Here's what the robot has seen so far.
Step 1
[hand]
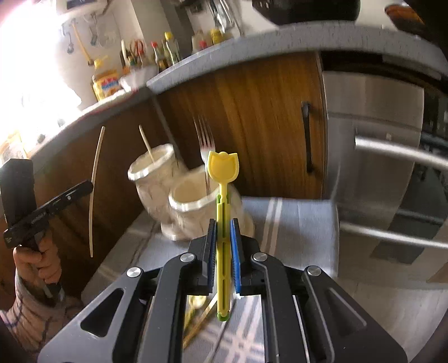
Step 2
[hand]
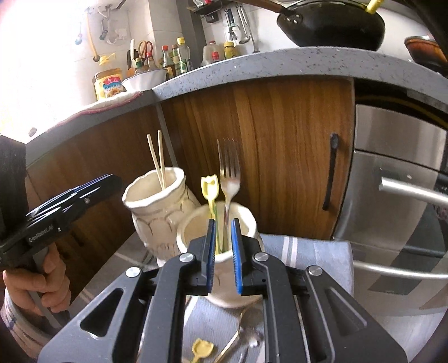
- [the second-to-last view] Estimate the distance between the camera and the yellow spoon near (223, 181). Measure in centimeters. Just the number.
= 12.8
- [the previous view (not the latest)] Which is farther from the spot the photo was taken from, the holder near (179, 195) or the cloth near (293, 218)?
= cloth
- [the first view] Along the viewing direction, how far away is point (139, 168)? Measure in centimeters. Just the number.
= 26.6
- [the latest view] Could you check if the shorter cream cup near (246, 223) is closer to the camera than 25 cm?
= Yes.
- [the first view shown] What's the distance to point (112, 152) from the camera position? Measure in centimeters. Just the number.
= 41.9
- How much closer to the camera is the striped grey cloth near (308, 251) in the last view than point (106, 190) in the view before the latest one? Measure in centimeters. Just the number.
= 18.3
